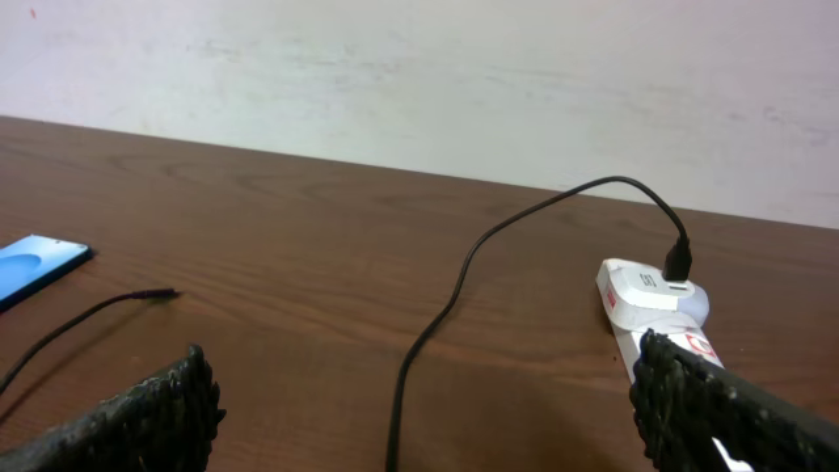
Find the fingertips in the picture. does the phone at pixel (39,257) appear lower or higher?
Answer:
higher
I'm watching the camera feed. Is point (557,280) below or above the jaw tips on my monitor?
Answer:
above
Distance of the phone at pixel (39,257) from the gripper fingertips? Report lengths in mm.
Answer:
~442 millimeters
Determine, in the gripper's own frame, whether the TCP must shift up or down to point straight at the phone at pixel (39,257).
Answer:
down
